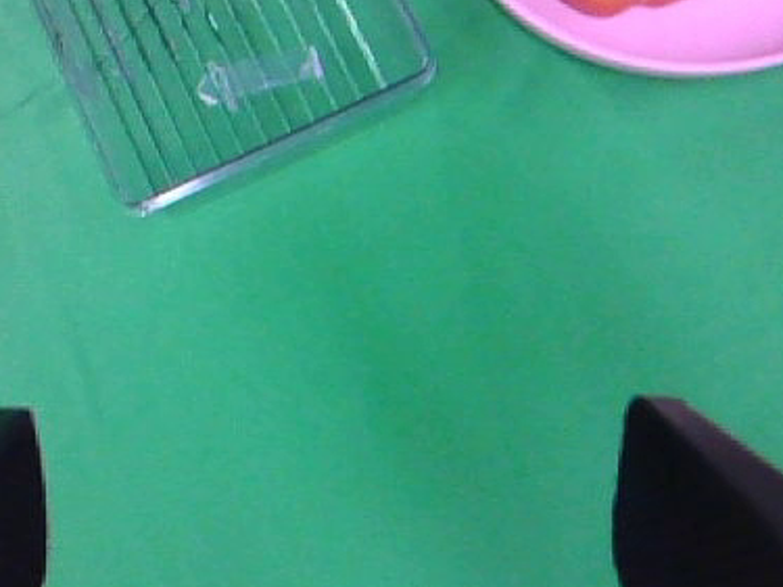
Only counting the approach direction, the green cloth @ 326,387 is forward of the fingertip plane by 26.2 cm.
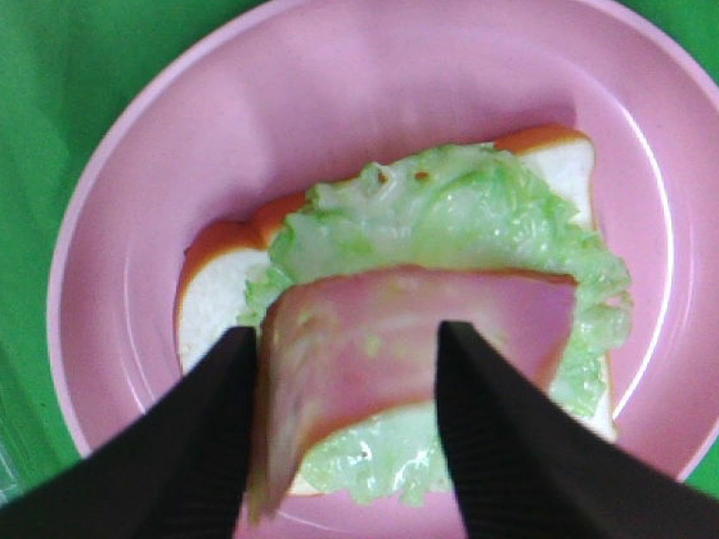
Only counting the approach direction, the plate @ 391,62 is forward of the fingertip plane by 7.9 cm.
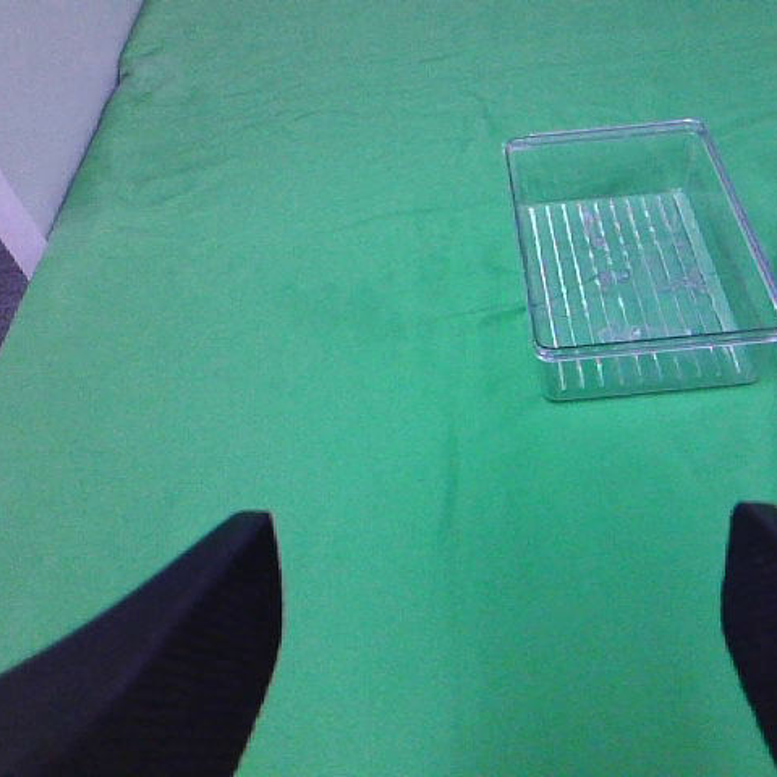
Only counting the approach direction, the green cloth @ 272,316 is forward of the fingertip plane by 37.0 cm.
